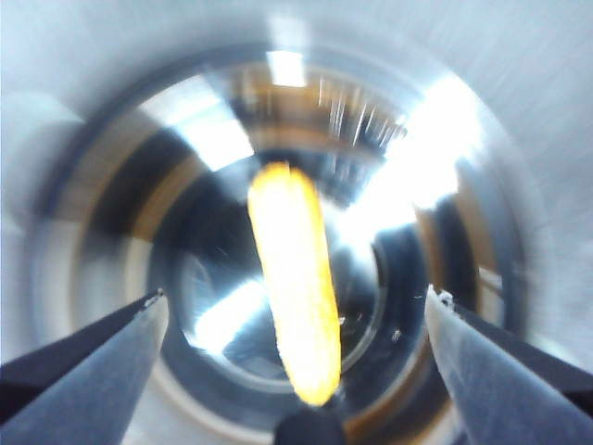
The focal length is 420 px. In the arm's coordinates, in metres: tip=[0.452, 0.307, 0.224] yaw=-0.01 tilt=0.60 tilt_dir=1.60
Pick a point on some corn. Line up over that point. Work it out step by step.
Corn: pixel (294, 283)
Spot straight below the gripper: (306, 308)
Gap right in the picture ~ -0.007 m
Gap up in the picture ~ 0.014 m
Picture right, in the arm's axes = (cos(yaw), sin(yaw)) = (cos(-0.01), sin(-0.01)) = (1.000, -0.010)
Picture up, in the arm's axes = (-sin(yaw), cos(yaw)) = (0.010, 1.000)
Move = gap right * picture right + gap up * picture up = -0.007 * (1.000, -0.010) + 0.014 * (0.010, 1.000) = (-0.007, 0.014) m
New position = tip + move = (0.452, 0.307) + (-0.007, 0.014) = (0.445, 0.321) m
Distance to move = sqrt((-0.007)**2 + 0.014**2) = 0.016 m
Lined up already (within 0.02 m)? 0.016 < 0.02, so yes
